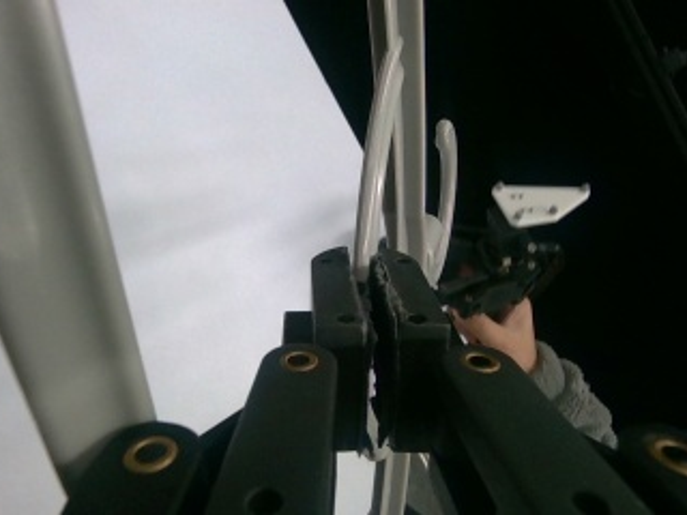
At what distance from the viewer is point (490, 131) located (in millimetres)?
1305

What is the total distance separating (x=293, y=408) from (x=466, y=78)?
1376 mm

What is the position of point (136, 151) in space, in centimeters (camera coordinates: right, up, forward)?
(-14.4, 7.4, 31.4)

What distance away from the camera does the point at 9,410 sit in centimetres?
20.5

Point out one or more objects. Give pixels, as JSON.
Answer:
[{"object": "hanger", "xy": [381, 159]}]

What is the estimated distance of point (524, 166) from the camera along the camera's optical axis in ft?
4.242

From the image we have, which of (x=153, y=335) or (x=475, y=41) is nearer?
(x=153, y=335)

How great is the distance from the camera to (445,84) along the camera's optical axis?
1.319m

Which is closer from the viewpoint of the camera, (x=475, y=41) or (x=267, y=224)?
(x=267, y=224)

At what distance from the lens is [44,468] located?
0.207 meters

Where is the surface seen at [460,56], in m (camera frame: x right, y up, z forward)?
(0.317, 0.549, 1.282)

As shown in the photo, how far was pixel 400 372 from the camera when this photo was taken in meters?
0.080

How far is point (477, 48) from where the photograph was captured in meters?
1.257

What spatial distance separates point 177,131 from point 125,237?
0.355 ft

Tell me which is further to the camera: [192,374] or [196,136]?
[196,136]

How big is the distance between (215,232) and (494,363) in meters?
0.297

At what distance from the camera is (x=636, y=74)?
111.1 centimetres

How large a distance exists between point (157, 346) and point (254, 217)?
14.3 centimetres
